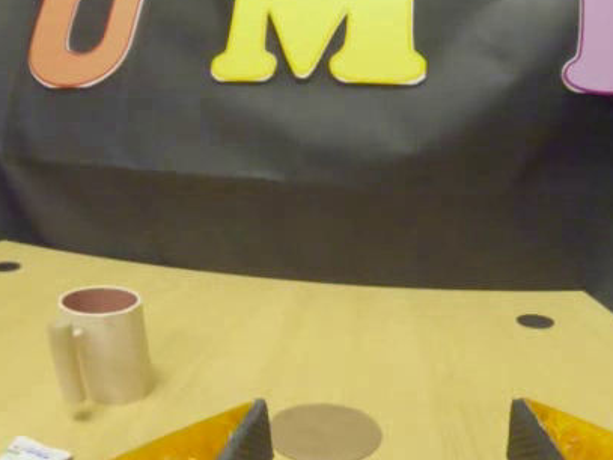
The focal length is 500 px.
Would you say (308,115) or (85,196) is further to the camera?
(85,196)

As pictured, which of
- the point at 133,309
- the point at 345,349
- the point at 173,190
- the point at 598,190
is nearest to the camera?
the point at 133,309

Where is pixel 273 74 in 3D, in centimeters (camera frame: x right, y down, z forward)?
(-6.1, -28.5, 75.5)

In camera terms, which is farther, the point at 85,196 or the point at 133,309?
the point at 85,196

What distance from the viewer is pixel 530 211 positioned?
68.1cm

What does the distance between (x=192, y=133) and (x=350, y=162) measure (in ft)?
0.92

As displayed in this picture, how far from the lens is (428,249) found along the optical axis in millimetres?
744

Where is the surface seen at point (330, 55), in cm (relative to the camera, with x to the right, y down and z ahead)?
(3.1, -31.6, 72.8)

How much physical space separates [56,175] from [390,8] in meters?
0.71

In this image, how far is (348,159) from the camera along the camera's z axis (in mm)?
731

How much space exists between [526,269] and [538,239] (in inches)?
2.38

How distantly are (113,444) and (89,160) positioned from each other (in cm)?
65.1

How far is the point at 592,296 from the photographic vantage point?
686 millimetres

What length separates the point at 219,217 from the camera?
2.652 feet

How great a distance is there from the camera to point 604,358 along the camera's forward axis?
461 millimetres

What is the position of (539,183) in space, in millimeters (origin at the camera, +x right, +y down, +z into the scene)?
(350, -77, 662)

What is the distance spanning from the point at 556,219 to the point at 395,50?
394mm

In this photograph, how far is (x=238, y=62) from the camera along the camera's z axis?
0.77m

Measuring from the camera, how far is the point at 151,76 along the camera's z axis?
0.80 m

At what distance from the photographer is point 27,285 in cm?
67.3

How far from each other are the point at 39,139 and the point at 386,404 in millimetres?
855

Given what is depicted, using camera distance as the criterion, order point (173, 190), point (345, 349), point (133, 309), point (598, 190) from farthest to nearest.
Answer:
1. point (173, 190)
2. point (598, 190)
3. point (345, 349)
4. point (133, 309)
